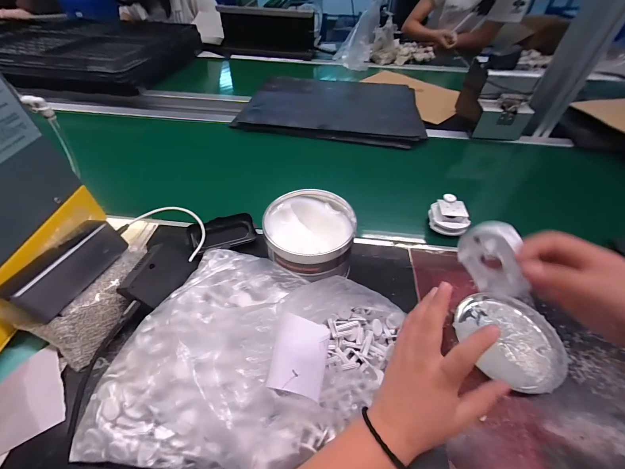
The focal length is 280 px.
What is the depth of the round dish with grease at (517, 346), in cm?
37.2
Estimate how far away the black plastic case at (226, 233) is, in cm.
48.0
